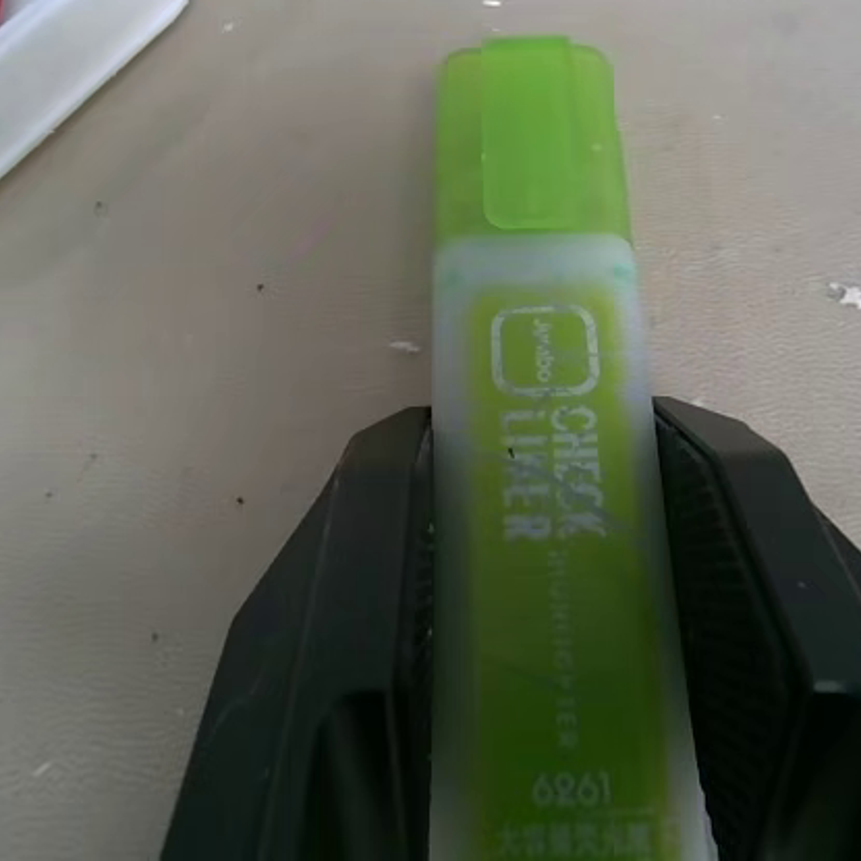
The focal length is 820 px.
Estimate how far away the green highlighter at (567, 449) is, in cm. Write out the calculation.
Actual span ≈ 2.3 cm
Opposite edges: (436, 453), (654, 448)
Span in pixels = √((654 − 436)² + (453 − 448)²) = 218 px
Depth = focal length × actual span / span in pixels = 820 × 2.3 / 218 = 8.7 cm
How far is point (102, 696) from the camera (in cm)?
9.1
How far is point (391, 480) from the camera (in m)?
0.074
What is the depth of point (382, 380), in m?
0.110
